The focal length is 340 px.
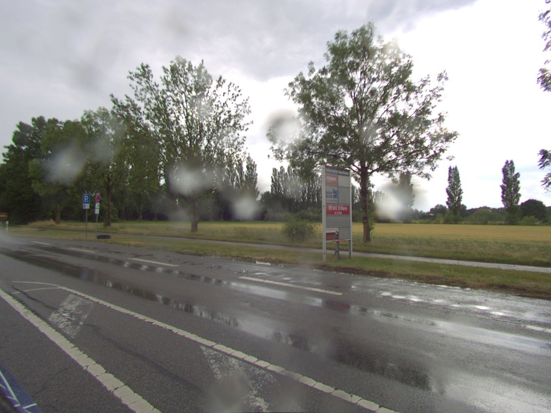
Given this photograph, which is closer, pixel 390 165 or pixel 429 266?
pixel 429 266

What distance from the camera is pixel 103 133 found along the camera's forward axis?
122 feet

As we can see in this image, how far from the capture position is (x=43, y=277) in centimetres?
795

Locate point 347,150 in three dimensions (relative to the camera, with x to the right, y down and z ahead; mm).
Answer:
(3373, -2535, 16030)

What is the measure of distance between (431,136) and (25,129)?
44.9m

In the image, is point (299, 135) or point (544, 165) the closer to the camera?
point (544, 165)

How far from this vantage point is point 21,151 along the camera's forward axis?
137 feet

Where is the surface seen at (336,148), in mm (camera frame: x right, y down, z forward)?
(2896, -2645, 16242)

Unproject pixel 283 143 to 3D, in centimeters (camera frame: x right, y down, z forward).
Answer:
(44, -321, 1800)

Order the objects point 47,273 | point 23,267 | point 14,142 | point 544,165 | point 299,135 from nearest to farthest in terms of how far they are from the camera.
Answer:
point 47,273 → point 23,267 → point 544,165 → point 299,135 → point 14,142

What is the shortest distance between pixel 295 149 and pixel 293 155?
0.88 m

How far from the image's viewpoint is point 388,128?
16019 mm

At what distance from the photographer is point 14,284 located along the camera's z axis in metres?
7.18

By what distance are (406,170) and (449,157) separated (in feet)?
8.97

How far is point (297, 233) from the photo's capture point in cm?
2143

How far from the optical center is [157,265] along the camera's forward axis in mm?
10770

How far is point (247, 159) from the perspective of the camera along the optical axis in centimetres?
3164

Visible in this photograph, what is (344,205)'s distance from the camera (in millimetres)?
12741

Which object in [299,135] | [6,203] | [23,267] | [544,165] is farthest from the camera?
[6,203]

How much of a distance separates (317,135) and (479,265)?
405 inches

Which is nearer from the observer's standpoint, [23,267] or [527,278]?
[527,278]

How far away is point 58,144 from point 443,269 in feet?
126

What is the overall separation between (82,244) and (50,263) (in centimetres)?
963
